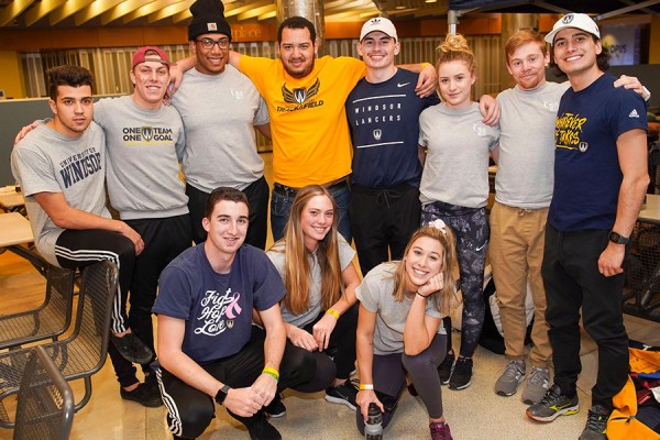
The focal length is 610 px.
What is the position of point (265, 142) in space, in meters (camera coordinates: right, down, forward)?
(-1.46, -1.76, 13.90)

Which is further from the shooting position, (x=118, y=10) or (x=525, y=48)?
(x=118, y=10)

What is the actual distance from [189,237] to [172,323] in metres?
0.80

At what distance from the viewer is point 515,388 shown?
3.14 metres

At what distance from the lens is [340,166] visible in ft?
10.6

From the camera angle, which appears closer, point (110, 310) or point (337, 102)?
point (110, 310)

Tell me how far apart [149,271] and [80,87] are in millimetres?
938

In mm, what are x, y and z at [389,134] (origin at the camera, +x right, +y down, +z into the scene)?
(301, -428, 3082)

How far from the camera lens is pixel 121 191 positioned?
9.77 ft

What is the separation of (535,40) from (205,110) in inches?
64.3

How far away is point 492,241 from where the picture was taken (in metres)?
3.12

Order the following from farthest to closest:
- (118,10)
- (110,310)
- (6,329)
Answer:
(118,10) > (6,329) > (110,310)

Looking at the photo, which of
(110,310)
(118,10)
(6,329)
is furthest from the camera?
(118,10)

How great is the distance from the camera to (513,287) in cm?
313

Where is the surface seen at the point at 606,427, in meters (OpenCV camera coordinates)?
(1.19, 0.89, 2.64)

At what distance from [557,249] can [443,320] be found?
762 millimetres

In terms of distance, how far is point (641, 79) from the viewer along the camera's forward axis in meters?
8.68

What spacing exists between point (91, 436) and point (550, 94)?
2.68 m

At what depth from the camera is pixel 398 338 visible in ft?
9.46

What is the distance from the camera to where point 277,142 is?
3289 millimetres

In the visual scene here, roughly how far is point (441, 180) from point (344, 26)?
39.9 feet

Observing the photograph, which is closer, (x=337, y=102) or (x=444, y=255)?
(x=444, y=255)

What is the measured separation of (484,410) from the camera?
2982 mm
